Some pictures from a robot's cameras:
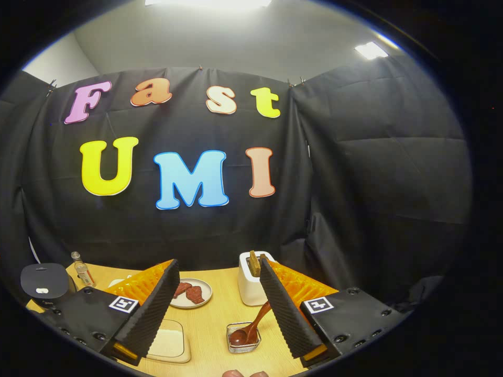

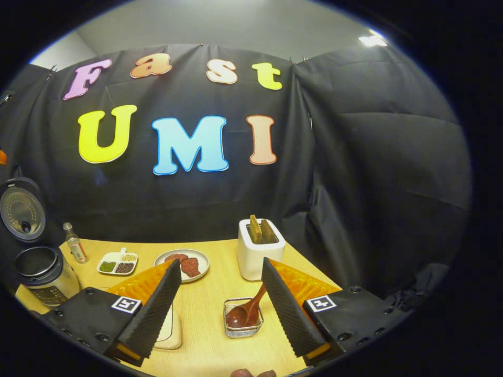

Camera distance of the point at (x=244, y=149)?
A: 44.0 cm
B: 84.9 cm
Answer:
B
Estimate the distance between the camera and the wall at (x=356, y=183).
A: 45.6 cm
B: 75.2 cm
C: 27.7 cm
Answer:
B
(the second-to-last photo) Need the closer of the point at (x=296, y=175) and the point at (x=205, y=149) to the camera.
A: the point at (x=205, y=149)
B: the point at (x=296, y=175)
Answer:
A
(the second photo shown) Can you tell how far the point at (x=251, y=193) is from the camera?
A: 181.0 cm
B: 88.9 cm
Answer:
B
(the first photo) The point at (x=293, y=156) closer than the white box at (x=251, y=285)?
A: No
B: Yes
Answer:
A
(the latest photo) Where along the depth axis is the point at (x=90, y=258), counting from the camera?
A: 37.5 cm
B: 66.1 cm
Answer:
A
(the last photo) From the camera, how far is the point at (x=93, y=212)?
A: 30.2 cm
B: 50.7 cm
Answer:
B
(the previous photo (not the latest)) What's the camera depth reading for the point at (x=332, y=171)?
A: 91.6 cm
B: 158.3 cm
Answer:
A
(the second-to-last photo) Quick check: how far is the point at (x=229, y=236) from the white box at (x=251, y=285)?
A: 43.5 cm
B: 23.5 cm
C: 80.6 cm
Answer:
A
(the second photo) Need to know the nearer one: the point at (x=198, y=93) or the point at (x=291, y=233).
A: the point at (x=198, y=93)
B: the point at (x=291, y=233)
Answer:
A
